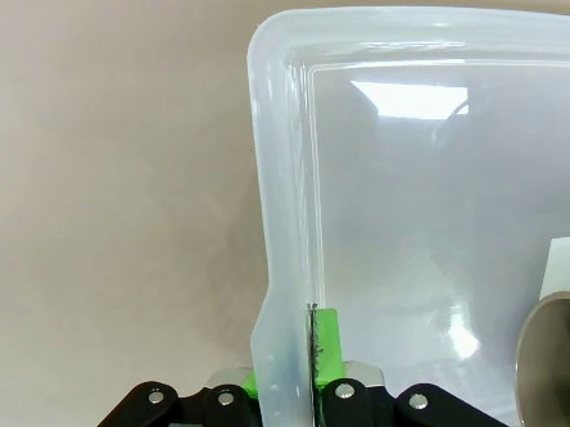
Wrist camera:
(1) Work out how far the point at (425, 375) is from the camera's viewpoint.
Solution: 20.8 centimeters.
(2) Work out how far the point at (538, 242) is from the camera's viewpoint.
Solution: 18.4 centimeters.
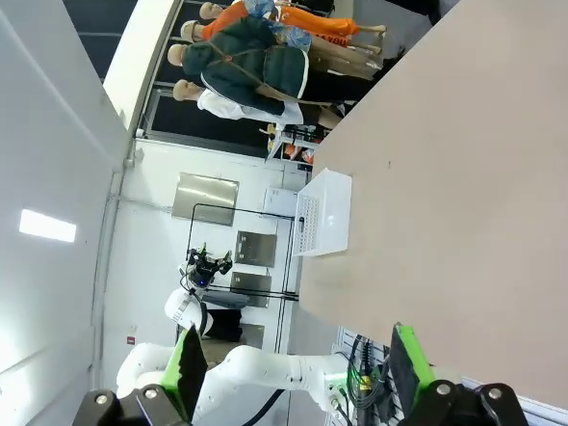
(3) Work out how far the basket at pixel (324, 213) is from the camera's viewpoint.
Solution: 84.8 centimeters.
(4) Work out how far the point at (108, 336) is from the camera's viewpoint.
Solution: 363.0 centimeters.
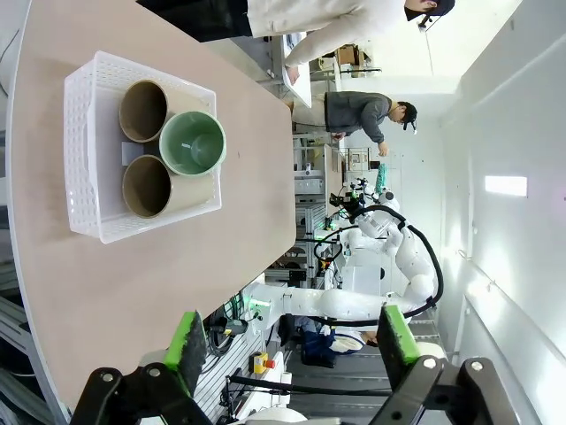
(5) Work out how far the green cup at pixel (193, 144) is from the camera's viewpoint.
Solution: 44.5 centimeters.
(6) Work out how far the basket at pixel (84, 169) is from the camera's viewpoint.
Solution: 29.8 centimeters.
